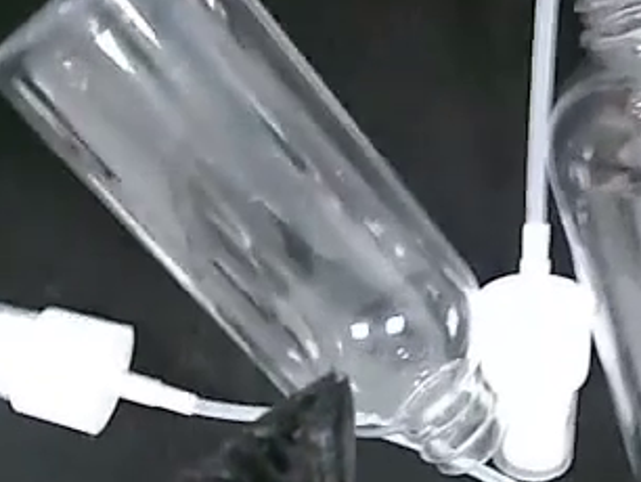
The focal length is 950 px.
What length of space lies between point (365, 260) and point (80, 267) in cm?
6.0

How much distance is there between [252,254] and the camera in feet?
0.635

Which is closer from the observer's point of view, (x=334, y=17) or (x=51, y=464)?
(x=334, y=17)

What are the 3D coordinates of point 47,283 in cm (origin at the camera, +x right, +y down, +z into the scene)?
(-5.6, 0.9, 20.8)

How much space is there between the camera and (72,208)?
201 millimetres

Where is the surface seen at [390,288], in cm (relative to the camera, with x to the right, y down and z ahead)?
(1.4, 1.0, 19.3)

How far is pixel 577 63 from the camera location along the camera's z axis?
181mm

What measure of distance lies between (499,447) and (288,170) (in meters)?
0.077

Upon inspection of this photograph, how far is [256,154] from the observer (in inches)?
7.33

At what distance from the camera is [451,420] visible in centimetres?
19.9

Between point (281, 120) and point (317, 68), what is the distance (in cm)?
1.2

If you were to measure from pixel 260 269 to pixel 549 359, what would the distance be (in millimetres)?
62

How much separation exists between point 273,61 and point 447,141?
37mm

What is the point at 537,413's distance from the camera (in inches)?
7.75

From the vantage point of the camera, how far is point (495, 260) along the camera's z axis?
0.649 feet

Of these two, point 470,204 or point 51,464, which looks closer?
point 470,204

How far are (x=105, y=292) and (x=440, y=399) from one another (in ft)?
0.242

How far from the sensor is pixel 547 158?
186 mm

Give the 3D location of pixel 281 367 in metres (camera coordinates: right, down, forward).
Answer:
(-0.008, 0.027, 0.204)

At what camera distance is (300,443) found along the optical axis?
115 millimetres

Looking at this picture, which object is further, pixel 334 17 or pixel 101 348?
pixel 101 348
